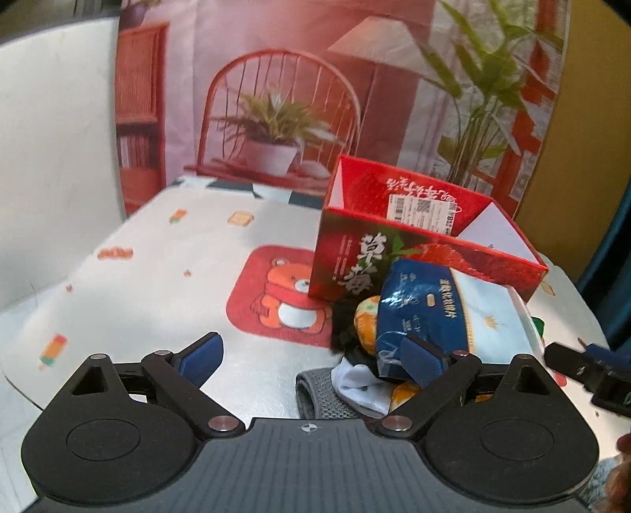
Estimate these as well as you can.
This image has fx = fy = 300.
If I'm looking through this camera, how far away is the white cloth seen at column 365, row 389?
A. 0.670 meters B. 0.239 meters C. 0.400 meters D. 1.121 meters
B
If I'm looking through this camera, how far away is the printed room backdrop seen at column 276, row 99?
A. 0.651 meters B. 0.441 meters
A
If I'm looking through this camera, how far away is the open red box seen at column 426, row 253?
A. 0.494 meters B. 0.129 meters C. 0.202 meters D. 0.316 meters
D
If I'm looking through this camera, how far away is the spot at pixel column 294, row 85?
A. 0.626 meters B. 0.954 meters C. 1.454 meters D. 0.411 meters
A
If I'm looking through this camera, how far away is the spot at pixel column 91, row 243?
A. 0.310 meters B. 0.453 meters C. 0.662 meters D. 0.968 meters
D
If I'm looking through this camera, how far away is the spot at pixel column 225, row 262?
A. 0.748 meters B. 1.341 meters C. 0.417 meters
C
